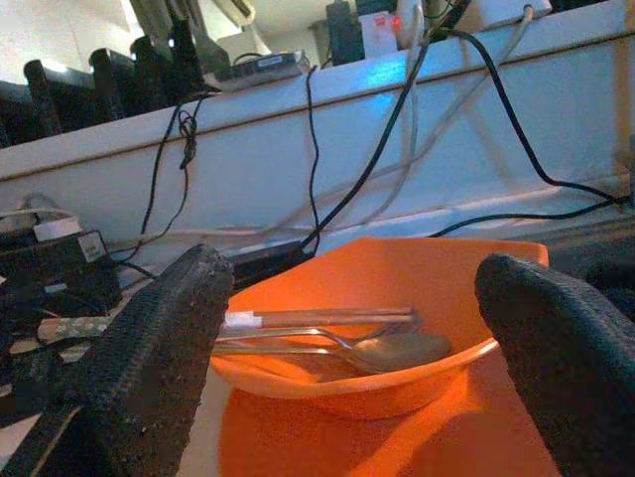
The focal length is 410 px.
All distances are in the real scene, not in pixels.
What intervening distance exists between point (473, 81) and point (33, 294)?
575 millimetres

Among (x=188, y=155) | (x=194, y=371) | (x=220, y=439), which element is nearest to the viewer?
(x=194, y=371)

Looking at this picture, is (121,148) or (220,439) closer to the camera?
(220,439)

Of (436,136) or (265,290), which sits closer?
(265,290)

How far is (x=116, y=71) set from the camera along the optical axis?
22.62 inches

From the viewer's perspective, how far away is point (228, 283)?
10.2 centimetres

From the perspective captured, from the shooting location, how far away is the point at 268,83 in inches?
19.12

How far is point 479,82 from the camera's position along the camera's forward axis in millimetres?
486

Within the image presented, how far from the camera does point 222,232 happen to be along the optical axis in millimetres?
546

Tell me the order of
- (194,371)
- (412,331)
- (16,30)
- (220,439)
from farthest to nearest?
1. (16,30)
2. (412,331)
3. (220,439)
4. (194,371)

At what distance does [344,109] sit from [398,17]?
13.3 cm

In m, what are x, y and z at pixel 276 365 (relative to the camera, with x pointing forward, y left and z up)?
(0.238, 0.027, -0.074)

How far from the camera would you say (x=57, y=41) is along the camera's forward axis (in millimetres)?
840

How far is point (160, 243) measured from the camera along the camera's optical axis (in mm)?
564

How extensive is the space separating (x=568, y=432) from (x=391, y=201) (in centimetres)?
47.3

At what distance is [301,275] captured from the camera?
315 mm

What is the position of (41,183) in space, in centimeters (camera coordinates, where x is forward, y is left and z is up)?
(56.5, 39.7, 7.9)

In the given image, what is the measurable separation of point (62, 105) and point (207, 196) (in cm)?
26.1

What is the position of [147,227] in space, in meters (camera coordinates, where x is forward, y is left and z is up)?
(0.564, 0.245, 0.017)

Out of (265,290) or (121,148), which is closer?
(265,290)

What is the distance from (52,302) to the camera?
45.7 centimetres

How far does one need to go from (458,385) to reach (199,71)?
1.624 ft

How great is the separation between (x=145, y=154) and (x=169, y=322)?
20.66 inches
